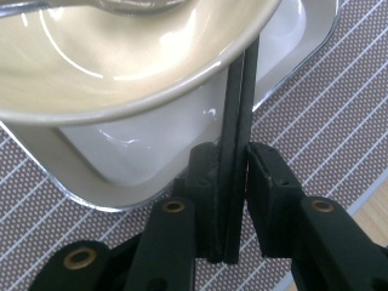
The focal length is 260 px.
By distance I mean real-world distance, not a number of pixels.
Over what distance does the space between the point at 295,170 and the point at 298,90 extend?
0.04 m

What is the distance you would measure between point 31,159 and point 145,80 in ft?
0.22

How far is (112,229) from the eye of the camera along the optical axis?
12.8 centimetres

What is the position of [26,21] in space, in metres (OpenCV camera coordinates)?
(-0.066, -0.049, 0.106)

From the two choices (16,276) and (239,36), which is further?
(16,276)

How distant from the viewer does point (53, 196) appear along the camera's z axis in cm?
12.7

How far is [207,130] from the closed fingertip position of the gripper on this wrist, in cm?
2.4

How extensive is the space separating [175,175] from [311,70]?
3.48 inches

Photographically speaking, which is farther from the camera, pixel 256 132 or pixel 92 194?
pixel 256 132

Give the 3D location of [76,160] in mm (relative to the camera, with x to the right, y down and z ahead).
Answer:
(-53, 7, 123)

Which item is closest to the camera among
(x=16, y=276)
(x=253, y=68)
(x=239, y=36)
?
(x=239, y=36)

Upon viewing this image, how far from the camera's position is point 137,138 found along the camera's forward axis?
0.13 metres

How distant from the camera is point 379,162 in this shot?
0.442 ft

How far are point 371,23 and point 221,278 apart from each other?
0.15 m

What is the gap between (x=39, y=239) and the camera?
0.13 meters

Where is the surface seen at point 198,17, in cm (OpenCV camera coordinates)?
(0.2, -5.6, 11.5)

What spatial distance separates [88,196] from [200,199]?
59 millimetres

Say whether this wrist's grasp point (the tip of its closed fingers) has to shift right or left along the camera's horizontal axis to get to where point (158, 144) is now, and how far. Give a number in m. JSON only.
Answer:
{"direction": "left", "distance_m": 0.032}

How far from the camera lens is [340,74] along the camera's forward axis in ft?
0.44

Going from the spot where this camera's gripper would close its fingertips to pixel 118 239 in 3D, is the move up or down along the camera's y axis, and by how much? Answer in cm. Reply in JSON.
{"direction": "down", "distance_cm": 3.8}

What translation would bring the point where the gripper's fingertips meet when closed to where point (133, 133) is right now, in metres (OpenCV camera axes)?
(-0.043, -0.012, 0.016)

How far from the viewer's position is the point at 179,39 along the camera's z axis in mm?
117

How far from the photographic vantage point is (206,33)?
0.11 meters

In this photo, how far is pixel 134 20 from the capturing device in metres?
0.11

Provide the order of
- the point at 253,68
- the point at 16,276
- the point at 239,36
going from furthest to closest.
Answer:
1. the point at 16,276
2. the point at 253,68
3. the point at 239,36

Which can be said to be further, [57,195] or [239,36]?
[57,195]

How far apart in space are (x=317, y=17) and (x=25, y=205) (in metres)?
0.17
